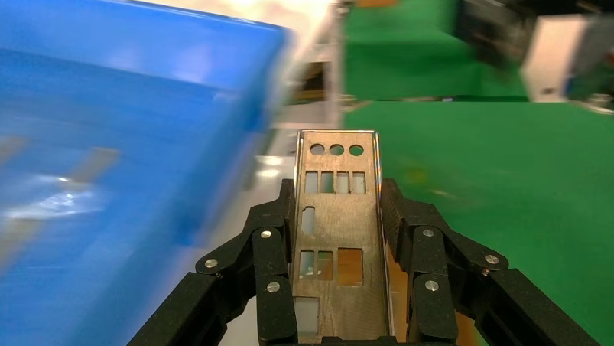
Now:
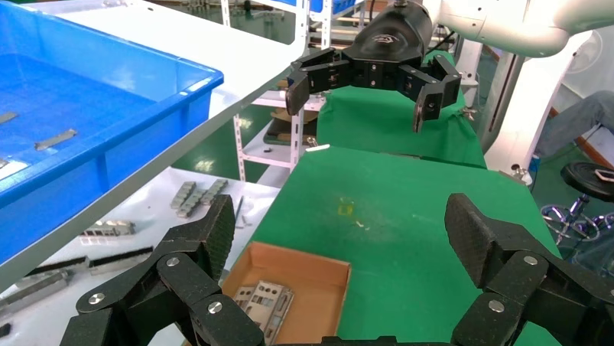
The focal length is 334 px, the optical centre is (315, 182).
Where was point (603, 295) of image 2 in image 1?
on the gripper
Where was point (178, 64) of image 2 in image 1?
[226, 26]
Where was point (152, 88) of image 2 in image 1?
[192, 67]
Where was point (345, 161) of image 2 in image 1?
[394, 118]
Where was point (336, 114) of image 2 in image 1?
[357, 62]
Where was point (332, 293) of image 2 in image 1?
hidden
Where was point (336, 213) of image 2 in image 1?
[408, 182]
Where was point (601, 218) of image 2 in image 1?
out of view
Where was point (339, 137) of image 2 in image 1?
[363, 88]
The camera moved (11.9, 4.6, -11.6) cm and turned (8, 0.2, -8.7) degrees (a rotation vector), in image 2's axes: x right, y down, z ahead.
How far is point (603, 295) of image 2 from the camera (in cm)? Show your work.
Match in image 1: it moves with the camera, so can't triangulate
Depth ~ 9.1 cm
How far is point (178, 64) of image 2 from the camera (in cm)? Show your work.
Match in image 1: (226, 26)
Lens distortion: small
Without the rotation = (226, 26) rotated by (-8, -0.2, 8.7) degrees = (250, 69)
Parallax in x = 250 - 178 = 72 px
Pixels from centre = 250 - 315 = -65 px
Depth = (focal length * move right - pixels from centre * move ahead) / parallax = (334 * 11.9 - (-65) * (-11.6)) / 72 = (3974.6 - 754) / 72 = 3220.6 / 72 = 44.7 cm
